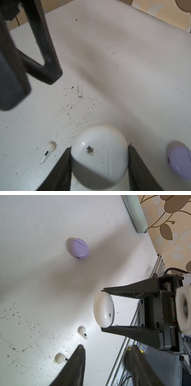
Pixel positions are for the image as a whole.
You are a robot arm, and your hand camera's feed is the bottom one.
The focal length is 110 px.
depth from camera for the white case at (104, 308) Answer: 14.1 cm
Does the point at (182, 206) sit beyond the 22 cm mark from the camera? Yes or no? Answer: Yes
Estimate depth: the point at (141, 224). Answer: 49.7 cm
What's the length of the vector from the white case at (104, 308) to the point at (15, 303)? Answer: 16.2 cm
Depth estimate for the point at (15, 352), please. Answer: 19.5 cm
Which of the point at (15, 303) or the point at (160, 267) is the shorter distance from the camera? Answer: The point at (15, 303)
